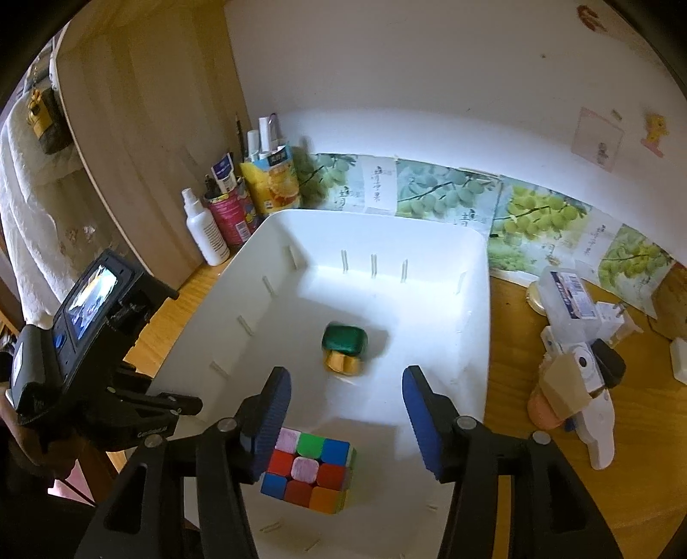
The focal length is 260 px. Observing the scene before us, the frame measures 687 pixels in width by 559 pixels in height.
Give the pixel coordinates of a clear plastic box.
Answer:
(567,297)

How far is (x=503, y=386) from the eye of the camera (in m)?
0.240

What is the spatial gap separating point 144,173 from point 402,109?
39.2cm

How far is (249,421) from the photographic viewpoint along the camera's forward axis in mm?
85

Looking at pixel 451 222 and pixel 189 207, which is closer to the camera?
pixel 189 207

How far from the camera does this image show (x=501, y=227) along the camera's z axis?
0.377m

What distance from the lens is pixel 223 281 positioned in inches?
10.17

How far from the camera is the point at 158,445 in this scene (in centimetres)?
6.3

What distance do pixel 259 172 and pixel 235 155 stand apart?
0.077 m

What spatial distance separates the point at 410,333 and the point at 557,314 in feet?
0.596

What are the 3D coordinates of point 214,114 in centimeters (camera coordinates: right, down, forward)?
(-23.2, -33.0, 33.1)

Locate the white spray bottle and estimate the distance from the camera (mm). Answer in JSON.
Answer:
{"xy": [202, 228], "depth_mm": 365}

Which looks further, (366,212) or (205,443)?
(366,212)

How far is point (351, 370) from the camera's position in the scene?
260 mm

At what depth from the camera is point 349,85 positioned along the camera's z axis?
303 mm

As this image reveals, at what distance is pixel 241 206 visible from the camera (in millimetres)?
396

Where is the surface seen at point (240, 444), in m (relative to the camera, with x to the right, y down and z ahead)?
(-0.037, 0.048, 0.076)

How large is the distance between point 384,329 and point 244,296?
168mm

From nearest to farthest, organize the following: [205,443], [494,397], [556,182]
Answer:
1. [205,443]
2. [494,397]
3. [556,182]
